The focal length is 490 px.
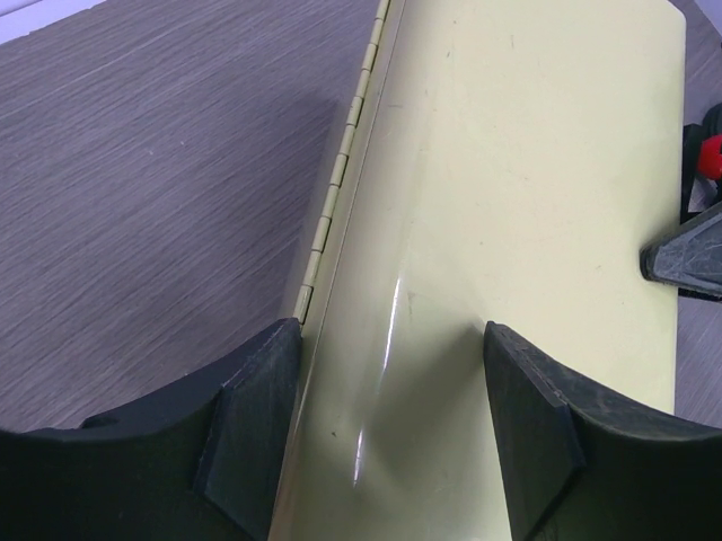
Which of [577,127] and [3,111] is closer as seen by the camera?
[577,127]

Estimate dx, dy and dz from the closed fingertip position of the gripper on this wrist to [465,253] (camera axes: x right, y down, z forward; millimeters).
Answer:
(25, -24, 6)

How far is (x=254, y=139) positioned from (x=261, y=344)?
0.854 ft

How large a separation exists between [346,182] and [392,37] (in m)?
0.06

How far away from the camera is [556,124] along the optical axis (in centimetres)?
18.1

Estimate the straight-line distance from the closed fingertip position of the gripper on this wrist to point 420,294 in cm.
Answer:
1.5

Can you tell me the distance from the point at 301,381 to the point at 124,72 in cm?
29.7

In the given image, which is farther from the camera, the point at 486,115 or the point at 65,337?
the point at 65,337

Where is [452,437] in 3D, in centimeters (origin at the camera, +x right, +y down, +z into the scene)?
(2.8, 5.0, 14.3)

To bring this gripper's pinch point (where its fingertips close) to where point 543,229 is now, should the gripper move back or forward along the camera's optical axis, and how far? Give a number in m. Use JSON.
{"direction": "forward", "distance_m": 0.020}

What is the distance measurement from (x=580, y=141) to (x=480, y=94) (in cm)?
4.9

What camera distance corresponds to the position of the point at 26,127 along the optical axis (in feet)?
1.04

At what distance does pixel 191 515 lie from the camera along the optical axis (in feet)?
0.24

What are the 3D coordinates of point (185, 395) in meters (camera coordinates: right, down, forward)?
(-0.031, 0.022, 0.090)

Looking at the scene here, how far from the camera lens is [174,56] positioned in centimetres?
35.2

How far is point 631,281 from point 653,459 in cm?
15.6

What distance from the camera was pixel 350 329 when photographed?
13.8cm

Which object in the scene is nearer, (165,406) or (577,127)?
(165,406)

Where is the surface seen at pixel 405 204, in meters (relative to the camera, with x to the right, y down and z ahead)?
(0.014, -0.020, 0.149)

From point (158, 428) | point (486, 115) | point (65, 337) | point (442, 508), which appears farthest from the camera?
point (65, 337)

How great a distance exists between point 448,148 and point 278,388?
93mm

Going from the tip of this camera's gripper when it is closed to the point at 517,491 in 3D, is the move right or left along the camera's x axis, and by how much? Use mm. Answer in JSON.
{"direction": "right", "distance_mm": 26}

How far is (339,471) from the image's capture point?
0.423ft

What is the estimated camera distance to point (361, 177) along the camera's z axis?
15.4cm

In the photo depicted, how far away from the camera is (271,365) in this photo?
0.12 meters

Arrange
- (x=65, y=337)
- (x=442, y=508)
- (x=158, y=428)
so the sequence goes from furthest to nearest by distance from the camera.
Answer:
(x=65, y=337) > (x=442, y=508) > (x=158, y=428)

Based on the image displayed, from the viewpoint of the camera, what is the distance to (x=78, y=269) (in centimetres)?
30.6
